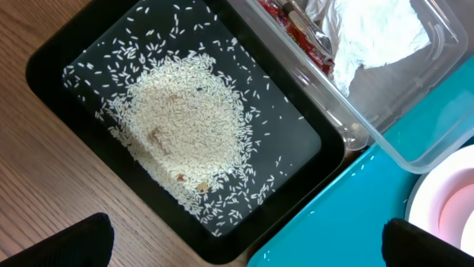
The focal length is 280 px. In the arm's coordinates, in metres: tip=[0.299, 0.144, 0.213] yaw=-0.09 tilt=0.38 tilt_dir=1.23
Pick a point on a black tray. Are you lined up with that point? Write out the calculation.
Black tray: pixel (218, 249)
Spot straight below the gripper: (228, 142)
Offset right in the image ≈ -0.010 m
Offset up in the image ≈ -0.117 m
Image right, in the arm's axes = (cos(yaw), sin(yaw)) = (cos(-0.09), sin(-0.09)) = (0.996, -0.090)
Image up, in the arm's axes = (-sin(yaw), cos(yaw)) = (0.090, 0.996)
Move = offset right × image right + offset up × image up = -0.010 × (0.996, -0.090) + (-0.117) × (0.090, 0.996) = (-0.020, -0.116) m
Target = tip + move = (0.299, 0.144) + (-0.020, -0.116) = (0.279, 0.028) m
Distance to move = √((-0.020)² + (-0.116)²) = 0.118 m
Lined up (within 0.02 m)? 0.118 ≥ 0.02, so no
